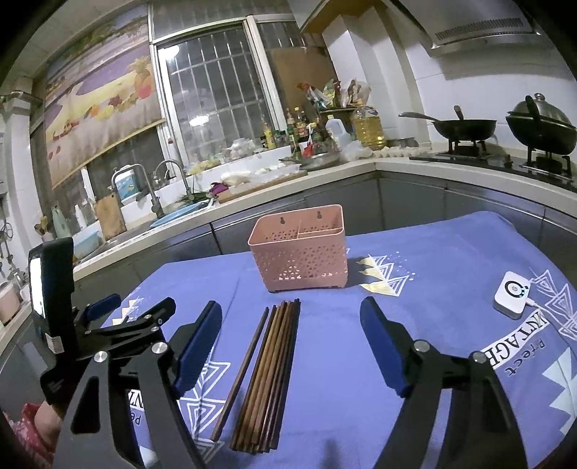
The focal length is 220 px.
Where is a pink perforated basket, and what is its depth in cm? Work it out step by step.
Position in the image: (297, 248)
Edge pixels: (252, 252), (345, 245)
Size in pixels = sqrt((345 - 252)^2 + (252 - 245)^2) = 93 px
True size ≈ 15.6 cm
Distance from the camera = focal length * true size / size in pixels = 220 * 15.6 / 93 = 36.9 cm
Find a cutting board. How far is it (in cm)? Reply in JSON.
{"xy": [109, 212], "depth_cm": 104.6}
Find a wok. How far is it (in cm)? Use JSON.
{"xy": [463, 129], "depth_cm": 53.9}
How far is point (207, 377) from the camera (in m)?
0.261
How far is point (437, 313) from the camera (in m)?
0.260
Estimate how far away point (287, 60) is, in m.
1.154
